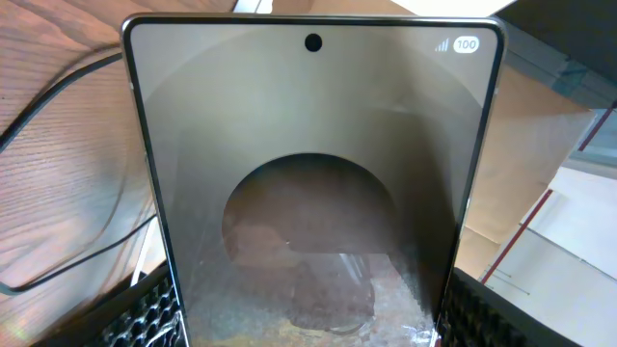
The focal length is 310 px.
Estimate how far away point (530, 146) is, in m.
0.813
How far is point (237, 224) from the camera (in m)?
0.084
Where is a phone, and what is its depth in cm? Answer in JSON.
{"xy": [313, 115], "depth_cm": 7.4}
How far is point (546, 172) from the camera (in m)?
0.816
